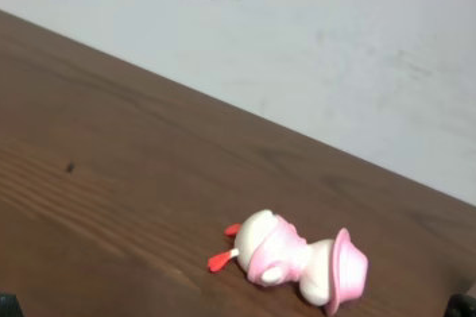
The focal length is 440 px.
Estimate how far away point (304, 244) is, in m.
0.35
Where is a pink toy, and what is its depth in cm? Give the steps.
Position in the image: (279, 259)
Endpoints: (226, 230), (365, 283)
Span in the image = sqrt((365 - 226)^2 + (283 - 230)^2) = 149 px
True span ≈ 12.3 cm
Depth = focal length * true span / span in the image = 440 * 12.3 / 149 = 36.3 cm
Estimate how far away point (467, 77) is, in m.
0.54
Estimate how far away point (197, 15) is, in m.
0.59
